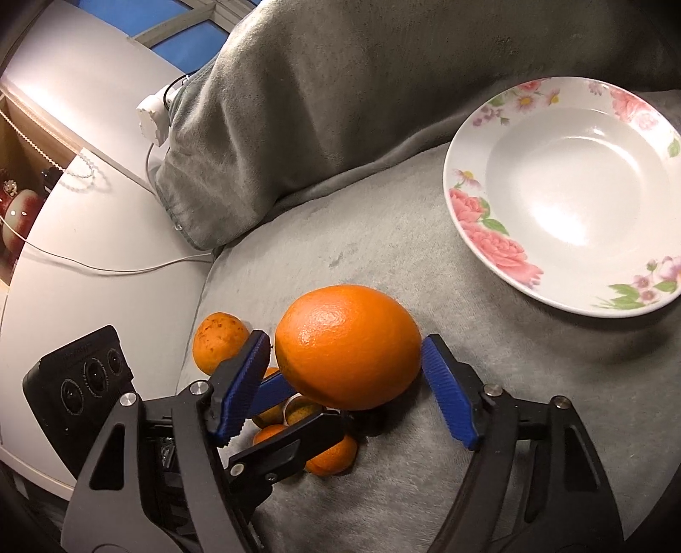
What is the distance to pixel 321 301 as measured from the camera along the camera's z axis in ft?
0.372

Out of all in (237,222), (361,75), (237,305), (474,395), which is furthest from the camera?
(237,222)

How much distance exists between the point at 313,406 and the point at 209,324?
0.506 feet

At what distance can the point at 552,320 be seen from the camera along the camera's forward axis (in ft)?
0.306

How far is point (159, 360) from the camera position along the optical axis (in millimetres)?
348

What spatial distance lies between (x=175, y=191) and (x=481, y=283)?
0.431 meters

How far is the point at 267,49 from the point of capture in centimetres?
15.5

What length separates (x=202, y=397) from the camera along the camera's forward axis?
0.066m

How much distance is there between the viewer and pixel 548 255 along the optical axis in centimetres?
9.9

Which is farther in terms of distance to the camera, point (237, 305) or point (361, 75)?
point (237, 305)

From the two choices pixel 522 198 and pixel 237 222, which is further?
pixel 237 222

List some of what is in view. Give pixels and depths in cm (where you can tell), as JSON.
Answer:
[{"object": "large orange", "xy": [347, 346], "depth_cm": 10.0}, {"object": "floral plate", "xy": [566, 187]}, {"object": "white table", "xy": [85, 238]}, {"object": "grey blanket", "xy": [383, 238], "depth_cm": 19.8}]

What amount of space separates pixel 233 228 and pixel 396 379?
0.359m

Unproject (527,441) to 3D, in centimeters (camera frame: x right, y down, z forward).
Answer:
(8.2, 7.6, 7.5)

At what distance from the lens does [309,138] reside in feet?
0.810

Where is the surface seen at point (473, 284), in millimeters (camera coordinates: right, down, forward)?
(73, 9, 133)

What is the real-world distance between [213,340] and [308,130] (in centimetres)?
23.1

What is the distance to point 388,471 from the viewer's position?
109 millimetres
